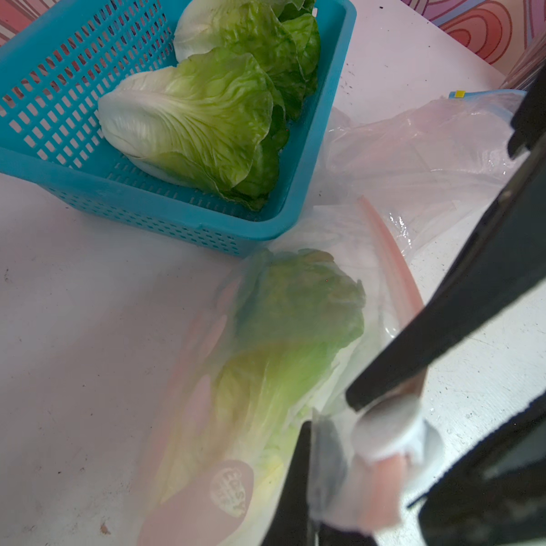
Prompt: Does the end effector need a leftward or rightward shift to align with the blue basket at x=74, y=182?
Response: Left.

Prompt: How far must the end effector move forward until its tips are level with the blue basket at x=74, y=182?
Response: 14.8 centimeters.

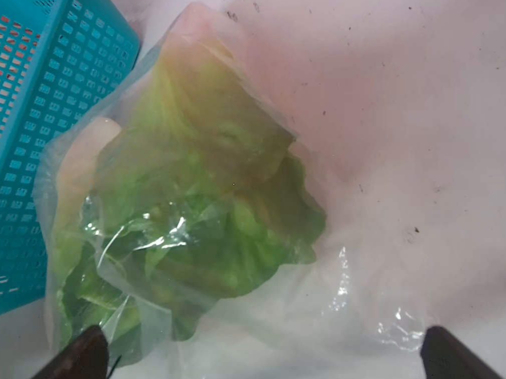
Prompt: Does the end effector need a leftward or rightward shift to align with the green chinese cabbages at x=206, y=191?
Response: Left.

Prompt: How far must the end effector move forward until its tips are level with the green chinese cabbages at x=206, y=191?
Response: 8.2 centimeters.

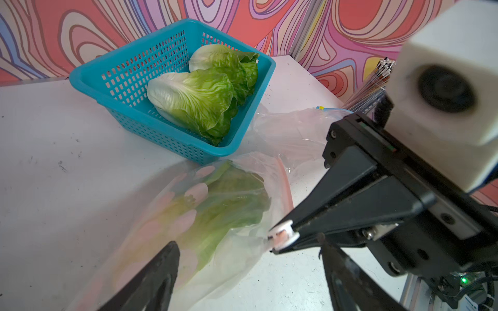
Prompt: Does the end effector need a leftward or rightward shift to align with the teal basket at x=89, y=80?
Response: Left.

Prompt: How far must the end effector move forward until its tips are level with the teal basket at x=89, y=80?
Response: 22.2 centimeters.

